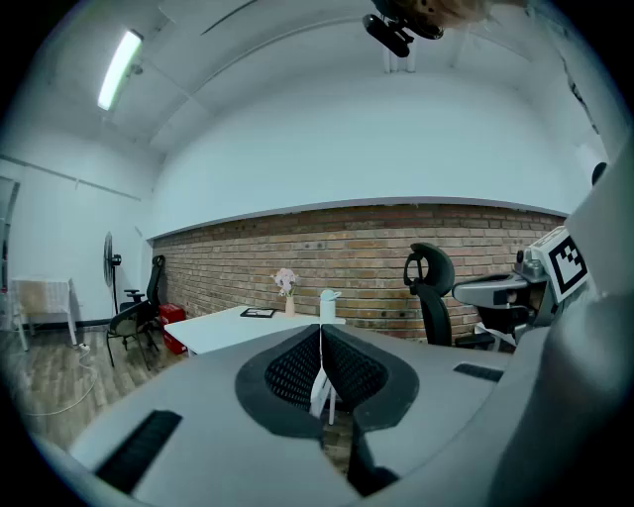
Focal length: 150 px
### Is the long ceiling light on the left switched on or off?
Switched on

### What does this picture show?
A wide fisheye view from a robot's gripper shows a room with a white table holding flowers, black office chairs, a standing fan and a part-brick wall.

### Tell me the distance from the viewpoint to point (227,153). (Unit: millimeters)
about 1121 mm

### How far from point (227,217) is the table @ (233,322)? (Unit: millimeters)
about 757 mm

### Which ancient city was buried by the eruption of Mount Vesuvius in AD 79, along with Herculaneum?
Pompeii

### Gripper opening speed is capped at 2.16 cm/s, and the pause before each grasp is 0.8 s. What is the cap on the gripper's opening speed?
The gripper's opening speed is capped at 2.16 cm/s.

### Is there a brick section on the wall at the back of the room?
Yes, a band of brick runs along the lower part of the back wall.

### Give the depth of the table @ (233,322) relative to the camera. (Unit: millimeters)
about 701 mm

